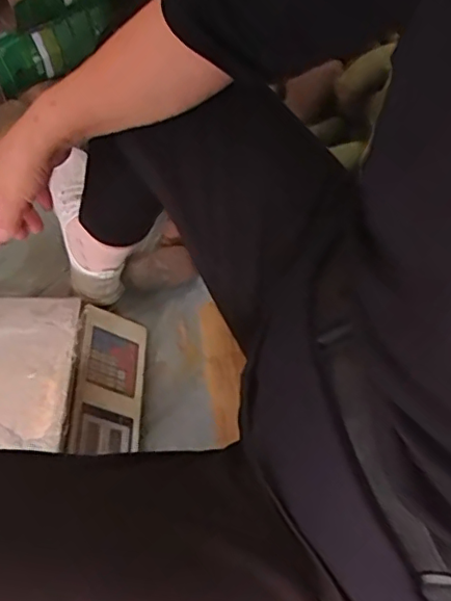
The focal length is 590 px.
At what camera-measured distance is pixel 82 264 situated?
79.9cm

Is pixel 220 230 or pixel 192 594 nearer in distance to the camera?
pixel 192 594

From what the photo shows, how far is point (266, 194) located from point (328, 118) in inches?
4.62

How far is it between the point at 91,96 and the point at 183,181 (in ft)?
0.34

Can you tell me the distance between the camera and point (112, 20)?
113.1cm

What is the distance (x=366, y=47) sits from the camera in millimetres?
356

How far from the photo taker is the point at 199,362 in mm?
844

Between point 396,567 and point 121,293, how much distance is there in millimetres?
607

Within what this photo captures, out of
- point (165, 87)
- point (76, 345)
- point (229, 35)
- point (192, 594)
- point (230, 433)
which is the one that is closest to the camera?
point (192, 594)

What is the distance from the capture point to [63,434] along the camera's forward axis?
0.66 meters

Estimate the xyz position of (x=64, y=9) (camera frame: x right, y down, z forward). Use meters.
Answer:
(-0.282, -0.511, 1.001)

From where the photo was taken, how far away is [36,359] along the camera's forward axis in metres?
0.70

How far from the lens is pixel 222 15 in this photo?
0.39 meters

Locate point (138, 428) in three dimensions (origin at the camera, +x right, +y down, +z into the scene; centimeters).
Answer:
(-11.0, 16.2, 75.4)

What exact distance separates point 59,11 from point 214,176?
69.7 cm

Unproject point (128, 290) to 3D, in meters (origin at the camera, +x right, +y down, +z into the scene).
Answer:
(-0.143, -0.015, 0.862)

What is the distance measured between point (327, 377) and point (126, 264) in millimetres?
520

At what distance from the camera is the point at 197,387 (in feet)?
2.70

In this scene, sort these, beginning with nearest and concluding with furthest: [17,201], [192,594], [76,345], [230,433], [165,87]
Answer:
[192,594]
[165,87]
[17,201]
[230,433]
[76,345]

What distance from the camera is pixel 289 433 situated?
1.230ft

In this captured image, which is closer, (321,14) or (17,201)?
(321,14)

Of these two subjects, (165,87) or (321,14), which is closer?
(321,14)

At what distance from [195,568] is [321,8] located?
1.111 ft
